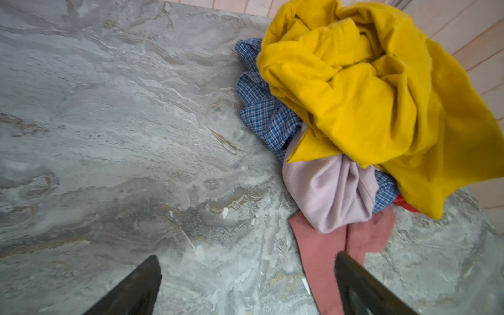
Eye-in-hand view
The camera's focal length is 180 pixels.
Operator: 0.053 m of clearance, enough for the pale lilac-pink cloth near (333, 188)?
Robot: nope
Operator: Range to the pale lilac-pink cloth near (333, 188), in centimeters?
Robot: 20.8 cm
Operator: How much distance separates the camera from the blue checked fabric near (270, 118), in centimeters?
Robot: 23.3 cm
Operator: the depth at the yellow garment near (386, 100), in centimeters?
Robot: 17.6 cm
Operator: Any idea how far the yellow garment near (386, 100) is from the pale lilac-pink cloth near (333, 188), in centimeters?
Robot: 10.0 cm
